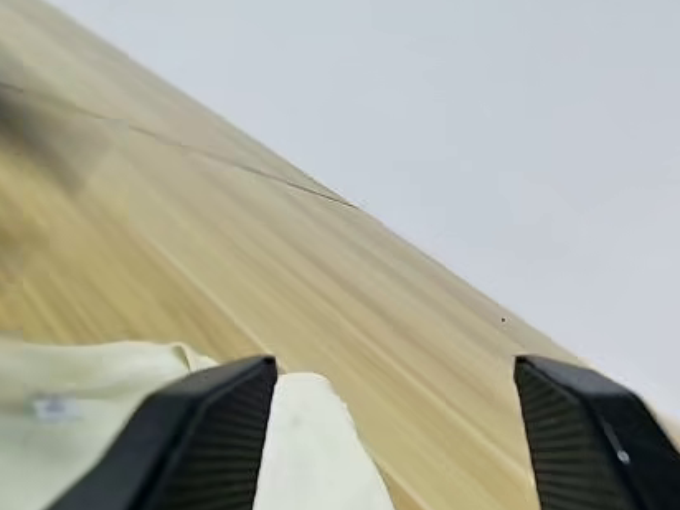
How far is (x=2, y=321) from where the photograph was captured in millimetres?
235

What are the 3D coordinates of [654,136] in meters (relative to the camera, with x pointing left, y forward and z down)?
(-0.323, 0.537, -0.120)

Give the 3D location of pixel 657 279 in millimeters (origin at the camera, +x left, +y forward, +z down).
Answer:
(-333, 525, 27)

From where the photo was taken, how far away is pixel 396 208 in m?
0.694

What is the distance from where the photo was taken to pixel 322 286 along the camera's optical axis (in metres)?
0.442

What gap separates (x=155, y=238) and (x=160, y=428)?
0.328 metres

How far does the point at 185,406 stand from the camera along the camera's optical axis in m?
0.067

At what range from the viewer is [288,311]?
1.220ft

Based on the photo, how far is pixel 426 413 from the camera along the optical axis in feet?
1.105

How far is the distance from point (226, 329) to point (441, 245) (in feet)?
1.348

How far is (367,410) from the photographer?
0.305 meters

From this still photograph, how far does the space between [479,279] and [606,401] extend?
0.584 m

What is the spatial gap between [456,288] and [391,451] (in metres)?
0.367

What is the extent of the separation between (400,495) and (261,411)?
19.4 centimetres

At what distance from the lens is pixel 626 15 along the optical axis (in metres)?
0.554

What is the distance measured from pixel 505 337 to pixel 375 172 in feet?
0.939

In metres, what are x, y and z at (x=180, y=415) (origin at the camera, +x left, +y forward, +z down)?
(0.022, 0.066, 0.022)

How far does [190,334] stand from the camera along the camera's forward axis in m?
0.289
